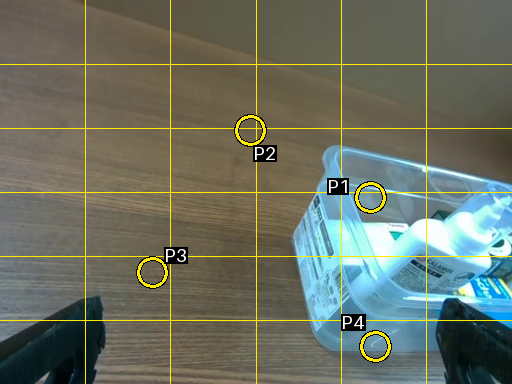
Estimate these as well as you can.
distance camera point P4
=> 25.6 centimetres
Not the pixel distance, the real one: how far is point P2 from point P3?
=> 22.9 centimetres
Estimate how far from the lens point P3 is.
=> 25.6 centimetres
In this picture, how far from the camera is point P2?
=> 42.8 centimetres
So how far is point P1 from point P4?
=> 12.2 centimetres
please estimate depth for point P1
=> 30.5 centimetres
